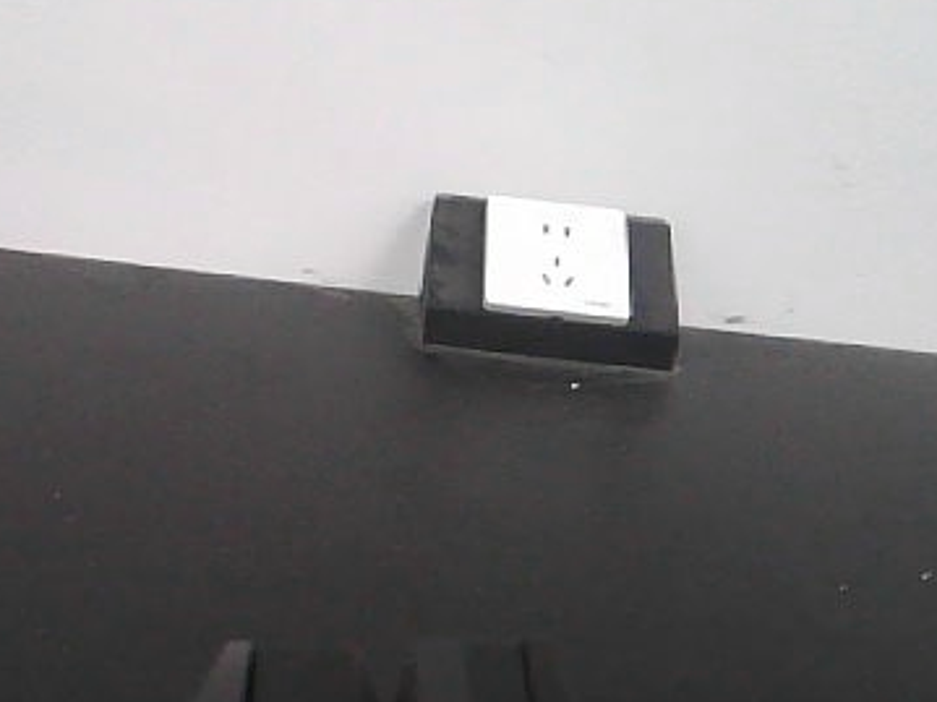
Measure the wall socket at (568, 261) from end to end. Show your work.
True size ≈ 8.6 cm
Opposite edges: (483, 252), (628, 268)
Size in pixels = √((628 - 483)² + (268 - 252)²) = 146 px
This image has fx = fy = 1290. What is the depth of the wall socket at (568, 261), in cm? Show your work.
Distance from the camera = focal length · true size / size in pixels = 1290 · 8.6 / 146 = 76.0 cm
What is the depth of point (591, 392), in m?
0.693
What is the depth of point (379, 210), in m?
0.797
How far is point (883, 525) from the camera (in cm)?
58.7
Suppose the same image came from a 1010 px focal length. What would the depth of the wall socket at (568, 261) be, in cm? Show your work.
Distance from the camera = focal length · true size / size in pixels = 1010 · 8.6 / 146 = 59.5 cm
